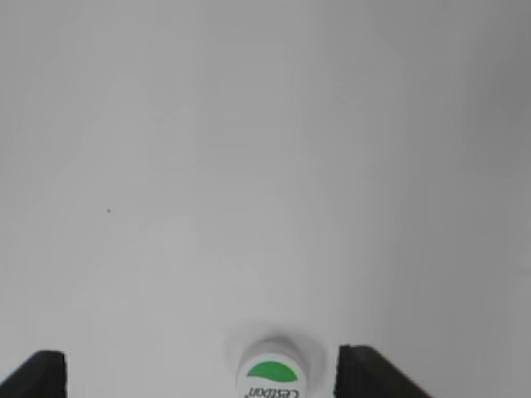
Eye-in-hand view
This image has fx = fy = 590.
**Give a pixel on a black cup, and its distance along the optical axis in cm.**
There isn't a black cup in this view.

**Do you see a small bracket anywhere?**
No.

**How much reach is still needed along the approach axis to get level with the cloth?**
I can't find the cloth in this picture.

